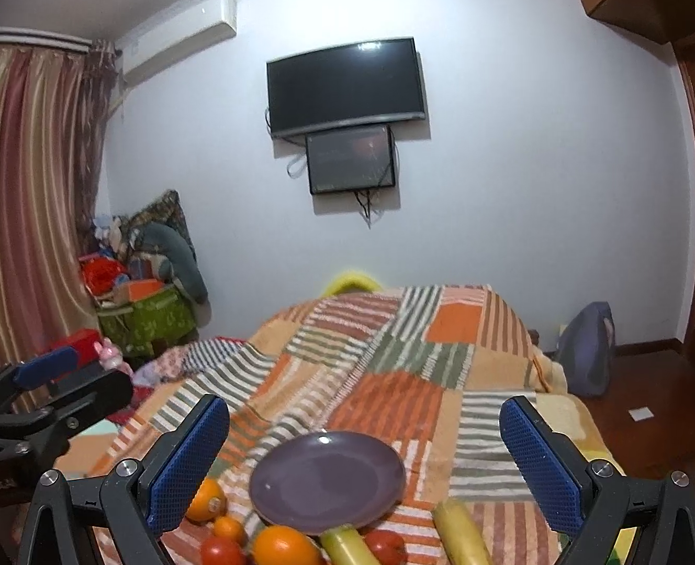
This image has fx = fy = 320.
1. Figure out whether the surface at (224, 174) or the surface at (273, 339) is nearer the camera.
Looks like the surface at (273, 339).
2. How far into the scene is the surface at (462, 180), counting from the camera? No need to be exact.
Its depth is about 1.4 metres.
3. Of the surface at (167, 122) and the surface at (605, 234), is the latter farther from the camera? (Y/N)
N.
